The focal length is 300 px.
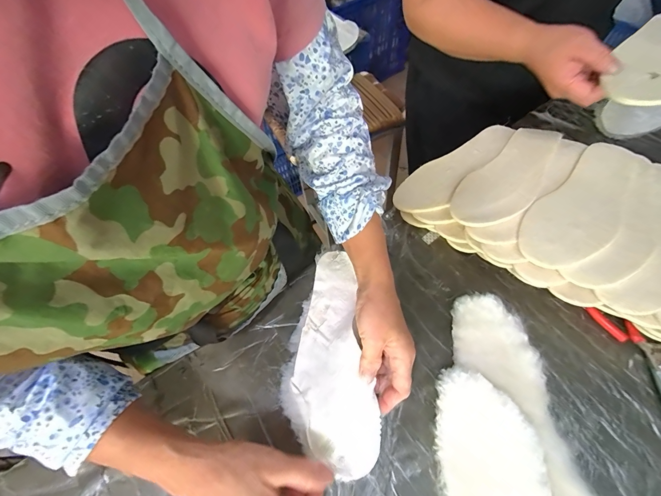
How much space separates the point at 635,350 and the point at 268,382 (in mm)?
427

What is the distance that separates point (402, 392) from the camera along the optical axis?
301 mm

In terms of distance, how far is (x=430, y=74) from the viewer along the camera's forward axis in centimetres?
65.2

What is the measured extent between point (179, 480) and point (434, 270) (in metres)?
0.36

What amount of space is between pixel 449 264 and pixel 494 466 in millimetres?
229

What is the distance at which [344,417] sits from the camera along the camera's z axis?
310 millimetres

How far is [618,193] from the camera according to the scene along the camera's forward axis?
0.39 meters

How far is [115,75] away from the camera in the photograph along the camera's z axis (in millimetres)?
146

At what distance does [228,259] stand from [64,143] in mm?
119

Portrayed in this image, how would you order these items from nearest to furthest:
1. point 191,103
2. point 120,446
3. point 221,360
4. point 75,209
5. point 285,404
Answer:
point 75,209, point 191,103, point 120,446, point 285,404, point 221,360

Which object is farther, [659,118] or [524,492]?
[659,118]

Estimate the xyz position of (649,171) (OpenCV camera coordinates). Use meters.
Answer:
(0.435, -0.104, 0.409)

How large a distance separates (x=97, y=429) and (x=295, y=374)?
18.1 centimetres

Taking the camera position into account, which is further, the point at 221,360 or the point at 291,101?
the point at 221,360

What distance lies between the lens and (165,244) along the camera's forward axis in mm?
172

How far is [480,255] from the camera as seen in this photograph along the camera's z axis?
415mm

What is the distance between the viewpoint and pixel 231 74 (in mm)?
182

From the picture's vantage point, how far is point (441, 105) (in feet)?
2.26

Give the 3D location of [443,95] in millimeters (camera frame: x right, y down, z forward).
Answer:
(248, -335, 659)

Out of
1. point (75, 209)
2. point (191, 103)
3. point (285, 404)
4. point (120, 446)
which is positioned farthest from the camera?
point (285, 404)

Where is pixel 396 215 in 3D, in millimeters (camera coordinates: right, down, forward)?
(101, -50, 462)

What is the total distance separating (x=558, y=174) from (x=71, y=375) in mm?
605
